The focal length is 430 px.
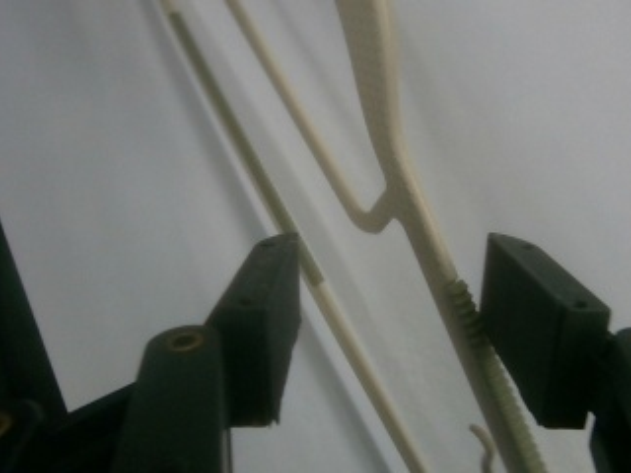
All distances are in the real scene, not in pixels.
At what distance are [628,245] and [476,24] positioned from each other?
0.15 metres

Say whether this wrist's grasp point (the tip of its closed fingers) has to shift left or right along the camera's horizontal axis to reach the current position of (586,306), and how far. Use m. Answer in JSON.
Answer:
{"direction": "right", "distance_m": 0.026}

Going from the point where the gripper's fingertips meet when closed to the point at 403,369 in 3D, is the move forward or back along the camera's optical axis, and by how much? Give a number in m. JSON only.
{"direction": "forward", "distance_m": 0.083}

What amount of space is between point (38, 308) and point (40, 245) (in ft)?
0.09

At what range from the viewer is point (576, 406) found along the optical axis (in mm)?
70

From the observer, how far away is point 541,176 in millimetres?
223

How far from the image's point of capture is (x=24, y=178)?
8.24 inches

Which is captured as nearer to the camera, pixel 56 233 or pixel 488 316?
pixel 488 316

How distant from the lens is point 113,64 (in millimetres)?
225

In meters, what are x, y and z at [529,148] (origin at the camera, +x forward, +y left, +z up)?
(0.226, -0.118, 0.048)

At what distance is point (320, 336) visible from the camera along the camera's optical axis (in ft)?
0.65

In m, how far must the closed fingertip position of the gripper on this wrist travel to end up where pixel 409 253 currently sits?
0.10

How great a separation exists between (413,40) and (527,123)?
0.08 meters

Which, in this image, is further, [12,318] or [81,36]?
[81,36]

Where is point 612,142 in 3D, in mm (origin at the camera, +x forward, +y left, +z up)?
(230, -170, 54)

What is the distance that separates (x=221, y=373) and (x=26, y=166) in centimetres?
19.8

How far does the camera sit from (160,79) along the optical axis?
0.735 ft

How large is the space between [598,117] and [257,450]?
25.2 cm

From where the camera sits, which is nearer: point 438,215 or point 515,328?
point 515,328

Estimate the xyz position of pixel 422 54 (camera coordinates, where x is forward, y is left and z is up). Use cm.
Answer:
(23.6, -6.1, 10.2)

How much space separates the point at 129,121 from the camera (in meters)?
0.22

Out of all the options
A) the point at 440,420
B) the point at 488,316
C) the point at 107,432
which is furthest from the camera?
the point at 440,420

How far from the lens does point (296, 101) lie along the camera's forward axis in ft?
0.74

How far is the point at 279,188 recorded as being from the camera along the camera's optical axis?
21.3cm

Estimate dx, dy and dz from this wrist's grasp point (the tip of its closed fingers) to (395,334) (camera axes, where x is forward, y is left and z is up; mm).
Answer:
(87, -19, -39)

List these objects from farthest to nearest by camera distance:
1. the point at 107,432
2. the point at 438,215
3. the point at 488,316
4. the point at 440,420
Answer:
the point at 438,215 > the point at 440,420 > the point at 488,316 > the point at 107,432

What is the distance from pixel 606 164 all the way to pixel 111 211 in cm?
26.0
